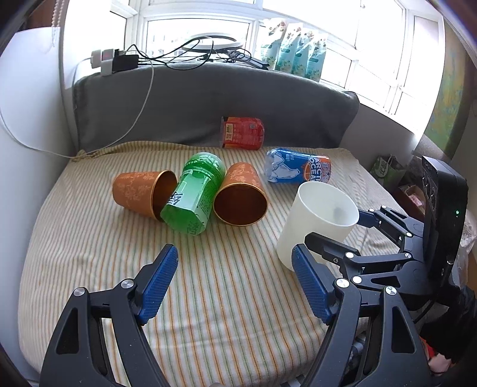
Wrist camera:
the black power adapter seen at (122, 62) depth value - 0.277 m
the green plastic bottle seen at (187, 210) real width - 0.050 m
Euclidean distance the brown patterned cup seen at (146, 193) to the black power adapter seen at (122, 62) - 0.353 m
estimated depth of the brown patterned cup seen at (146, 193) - 0.208 m
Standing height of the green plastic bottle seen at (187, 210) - 0.062 m
